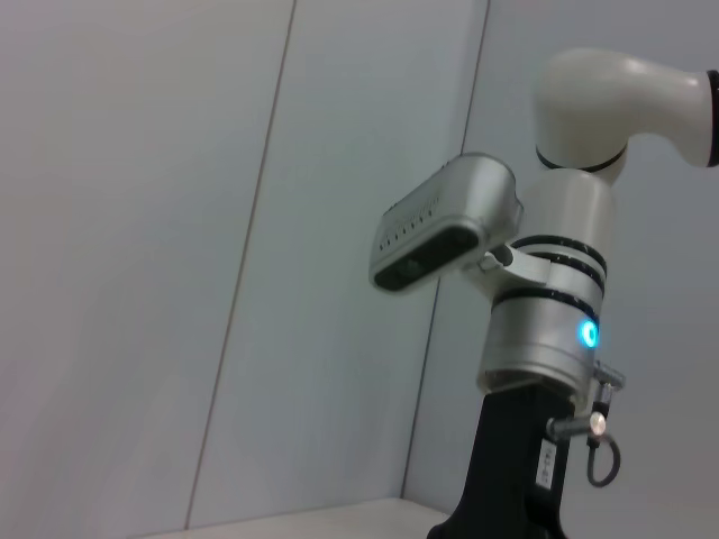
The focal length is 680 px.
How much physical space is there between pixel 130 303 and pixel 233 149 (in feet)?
0.559

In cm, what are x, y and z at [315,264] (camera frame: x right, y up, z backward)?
(-3.9, 0.9, -72.8)

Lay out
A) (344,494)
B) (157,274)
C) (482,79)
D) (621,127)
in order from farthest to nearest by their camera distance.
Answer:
1. (482,79)
2. (344,494)
3. (157,274)
4. (621,127)

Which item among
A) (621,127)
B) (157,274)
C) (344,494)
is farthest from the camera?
(344,494)

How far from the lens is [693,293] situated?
0.769m

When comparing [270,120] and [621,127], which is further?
[270,120]

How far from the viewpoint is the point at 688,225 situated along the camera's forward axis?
2.566 ft

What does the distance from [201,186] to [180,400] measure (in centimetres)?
18.5

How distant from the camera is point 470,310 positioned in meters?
0.913

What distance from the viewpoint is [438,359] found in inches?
36.51

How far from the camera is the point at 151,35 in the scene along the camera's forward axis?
1.776ft

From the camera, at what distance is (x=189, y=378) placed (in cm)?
59.5

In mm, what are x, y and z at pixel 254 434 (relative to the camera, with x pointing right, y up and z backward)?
(-95, -158, -670)

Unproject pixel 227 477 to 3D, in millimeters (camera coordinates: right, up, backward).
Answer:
(-116, -192, -644)

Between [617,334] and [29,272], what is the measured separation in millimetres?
630

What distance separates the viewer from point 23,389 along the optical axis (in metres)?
0.477

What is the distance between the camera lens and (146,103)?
54.1 cm

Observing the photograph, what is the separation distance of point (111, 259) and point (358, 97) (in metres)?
0.363

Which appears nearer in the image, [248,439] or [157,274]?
[157,274]

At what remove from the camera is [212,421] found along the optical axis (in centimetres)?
62.3

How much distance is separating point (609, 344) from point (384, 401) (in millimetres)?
278

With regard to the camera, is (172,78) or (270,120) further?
(270,120)

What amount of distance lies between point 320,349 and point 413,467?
274 mm
